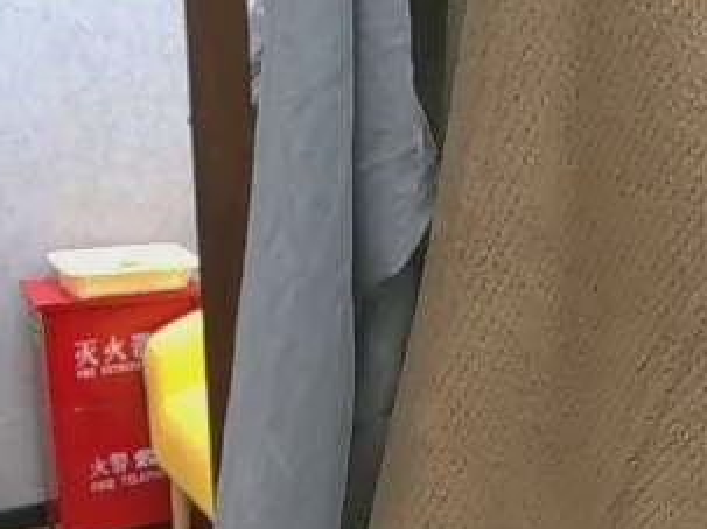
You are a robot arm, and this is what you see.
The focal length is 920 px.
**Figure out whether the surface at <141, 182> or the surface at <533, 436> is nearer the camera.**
surface at <533, 436>

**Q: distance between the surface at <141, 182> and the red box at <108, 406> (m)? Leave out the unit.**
0.5

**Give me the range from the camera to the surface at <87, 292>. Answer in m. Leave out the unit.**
1.9

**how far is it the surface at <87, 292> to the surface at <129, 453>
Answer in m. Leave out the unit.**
0.4

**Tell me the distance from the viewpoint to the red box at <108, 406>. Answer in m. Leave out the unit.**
2.0

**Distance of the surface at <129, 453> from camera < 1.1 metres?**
no

